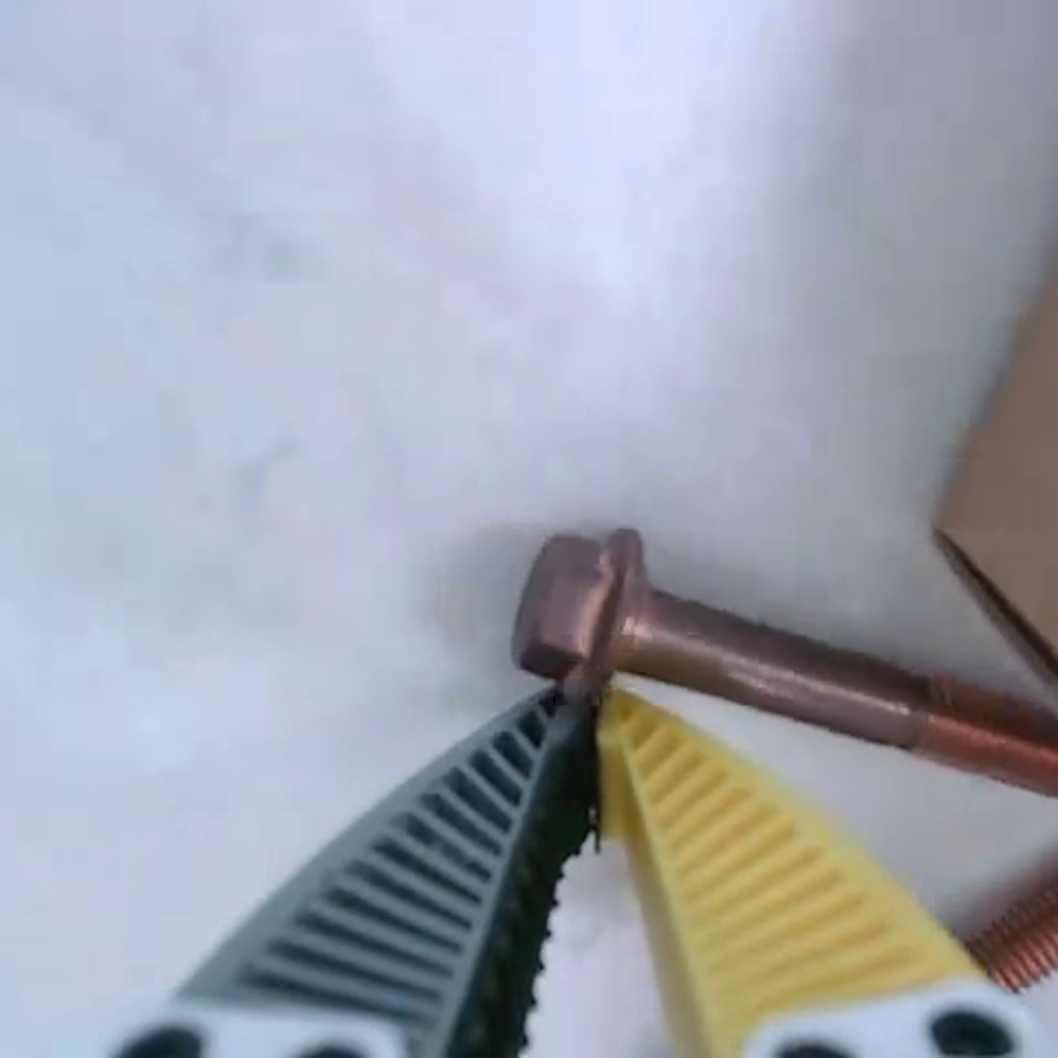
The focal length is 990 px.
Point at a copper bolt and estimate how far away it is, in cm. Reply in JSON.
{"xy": [591, 622], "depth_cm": 11.2}
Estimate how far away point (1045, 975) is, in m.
0.134
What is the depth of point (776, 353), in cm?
11.7
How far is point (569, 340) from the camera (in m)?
0.116
